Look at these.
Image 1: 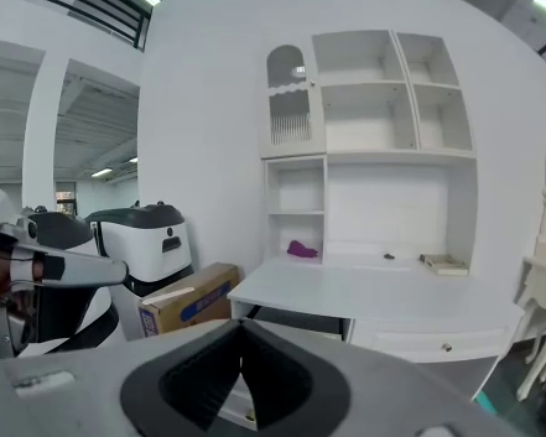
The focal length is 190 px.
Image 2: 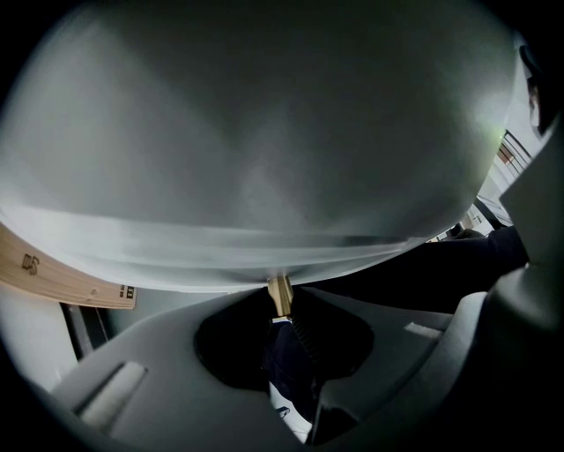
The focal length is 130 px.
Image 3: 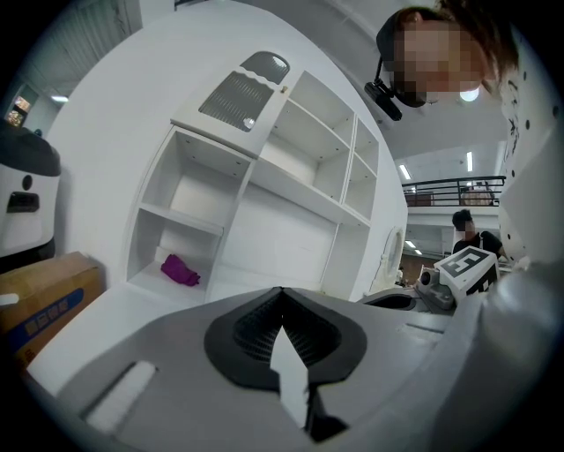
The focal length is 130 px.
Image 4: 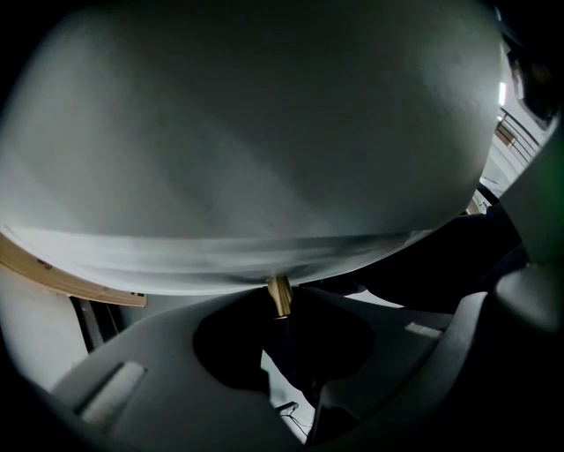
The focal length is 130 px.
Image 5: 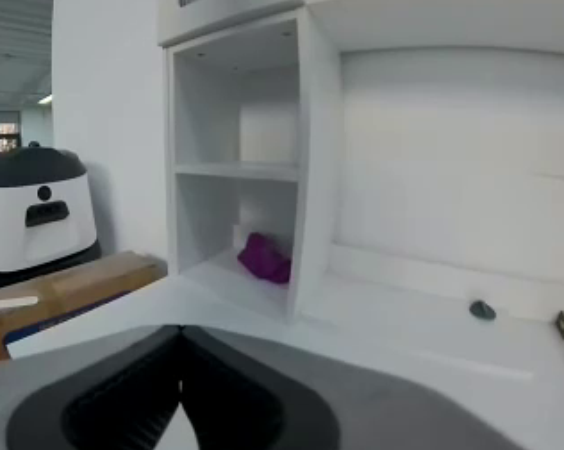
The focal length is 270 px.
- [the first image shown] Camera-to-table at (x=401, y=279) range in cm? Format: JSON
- {"result_cm": 66.7}
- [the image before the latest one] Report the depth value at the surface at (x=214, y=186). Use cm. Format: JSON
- {"result_cm": 4.7}
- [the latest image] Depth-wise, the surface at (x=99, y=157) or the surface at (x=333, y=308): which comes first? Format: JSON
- {"result": "surface at (x=333, y=308)"}
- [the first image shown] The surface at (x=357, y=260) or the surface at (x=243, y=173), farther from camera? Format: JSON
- {"result": "surface at (x=243, y=173)"}
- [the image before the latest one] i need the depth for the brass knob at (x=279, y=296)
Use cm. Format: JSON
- {"result_cm": 9.4}
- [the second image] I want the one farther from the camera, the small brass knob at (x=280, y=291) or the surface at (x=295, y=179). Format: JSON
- {"result": "small brass knob at (x=280, y=291)"}
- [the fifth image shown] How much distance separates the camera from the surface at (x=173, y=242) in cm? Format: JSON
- {"result_cm": 53.8}
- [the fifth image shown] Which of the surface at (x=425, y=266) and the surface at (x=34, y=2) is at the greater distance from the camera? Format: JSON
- {"result": "surface at (x=34, y=2)"}
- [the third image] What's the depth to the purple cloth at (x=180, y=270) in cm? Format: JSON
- {"result_cm": 41.2}
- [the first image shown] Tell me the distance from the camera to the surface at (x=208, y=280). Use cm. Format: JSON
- {"result_cm": 87.1}
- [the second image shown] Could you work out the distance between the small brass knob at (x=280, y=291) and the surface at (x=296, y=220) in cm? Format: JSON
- {"result_cm": 6.1}
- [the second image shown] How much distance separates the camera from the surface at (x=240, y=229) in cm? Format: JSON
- {"result_cm": 6.1}
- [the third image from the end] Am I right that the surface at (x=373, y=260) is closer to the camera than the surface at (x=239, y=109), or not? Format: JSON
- {"result": false}
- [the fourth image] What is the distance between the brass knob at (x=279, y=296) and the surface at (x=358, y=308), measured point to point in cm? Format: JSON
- {"result_cm": 5.6}
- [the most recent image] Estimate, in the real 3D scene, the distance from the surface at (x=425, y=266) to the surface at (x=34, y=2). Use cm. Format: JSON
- {"result_cm": 318.8}
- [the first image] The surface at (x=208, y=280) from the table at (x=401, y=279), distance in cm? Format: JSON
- {"result_cm": 86.4}
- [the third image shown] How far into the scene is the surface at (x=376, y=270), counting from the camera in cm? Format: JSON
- {"result_cm": 123.0}
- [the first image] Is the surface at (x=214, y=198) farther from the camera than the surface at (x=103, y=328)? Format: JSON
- {"result": true}
